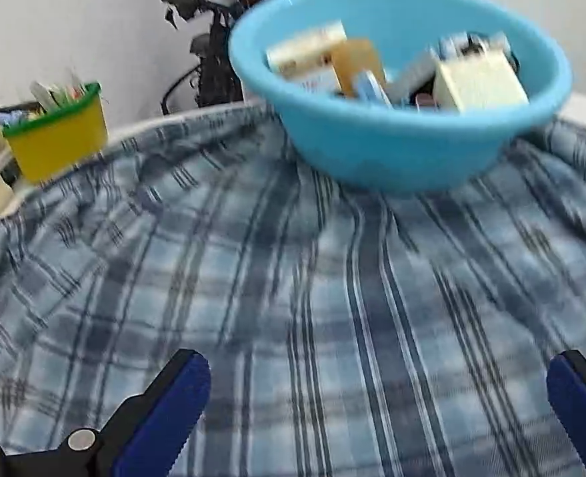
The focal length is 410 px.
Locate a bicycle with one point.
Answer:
(200,45)

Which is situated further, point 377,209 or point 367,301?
point 377,209

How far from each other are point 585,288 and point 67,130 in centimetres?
55.6

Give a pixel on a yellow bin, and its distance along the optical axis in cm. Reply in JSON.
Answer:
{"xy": [57, 131], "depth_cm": 43.4}

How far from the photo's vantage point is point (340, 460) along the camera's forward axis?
0.601 ft

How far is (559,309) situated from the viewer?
225 mm

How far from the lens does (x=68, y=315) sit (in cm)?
24.9

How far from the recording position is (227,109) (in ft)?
1.780

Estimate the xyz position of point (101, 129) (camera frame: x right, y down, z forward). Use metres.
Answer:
(-0.263, -0.140, 0.495)

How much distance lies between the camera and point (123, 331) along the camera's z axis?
0.849ft

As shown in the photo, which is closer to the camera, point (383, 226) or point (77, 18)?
point (383, 226)

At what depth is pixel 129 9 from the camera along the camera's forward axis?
132.0cm

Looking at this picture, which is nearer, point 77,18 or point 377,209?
point 377,209

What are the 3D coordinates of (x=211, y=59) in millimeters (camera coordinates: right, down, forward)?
(-249, -498, 1075)

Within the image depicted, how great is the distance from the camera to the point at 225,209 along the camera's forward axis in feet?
1.095

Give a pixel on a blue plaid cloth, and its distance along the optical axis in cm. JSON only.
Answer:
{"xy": [380, 318], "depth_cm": 25.0}

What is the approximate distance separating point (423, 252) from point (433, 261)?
0.040 feet

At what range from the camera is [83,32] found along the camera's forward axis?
1013 mm

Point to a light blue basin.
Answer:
[400,105]

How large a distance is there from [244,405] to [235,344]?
0.042m

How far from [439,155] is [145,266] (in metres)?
0.230
